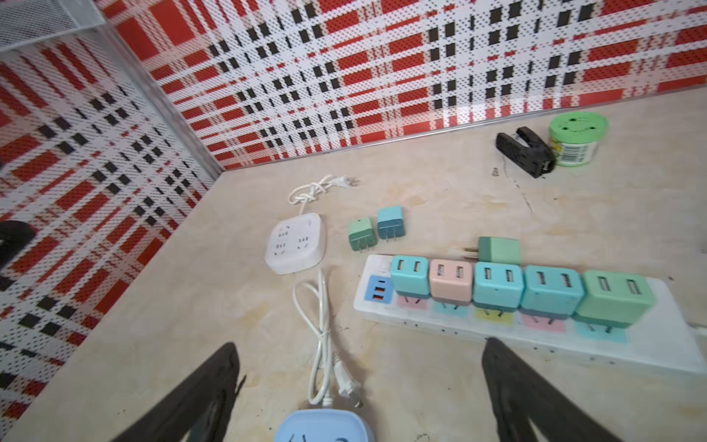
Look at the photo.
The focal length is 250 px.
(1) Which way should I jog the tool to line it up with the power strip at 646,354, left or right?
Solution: Right.
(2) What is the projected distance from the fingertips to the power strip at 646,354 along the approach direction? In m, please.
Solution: Roughly 0.067 metres.
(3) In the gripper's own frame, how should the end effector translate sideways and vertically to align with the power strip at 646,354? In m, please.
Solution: Right by 0.237 metres, down by 0.098 metres.
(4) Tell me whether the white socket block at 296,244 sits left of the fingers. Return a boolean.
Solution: True
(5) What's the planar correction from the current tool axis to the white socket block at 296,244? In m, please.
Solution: Left by 0.099 metres, down by 0.139 metres.
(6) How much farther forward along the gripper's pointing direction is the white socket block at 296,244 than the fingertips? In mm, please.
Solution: Roughly 288 millimetres.
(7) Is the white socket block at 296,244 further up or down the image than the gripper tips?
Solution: Up.
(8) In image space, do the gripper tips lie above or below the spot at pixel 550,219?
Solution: Below.
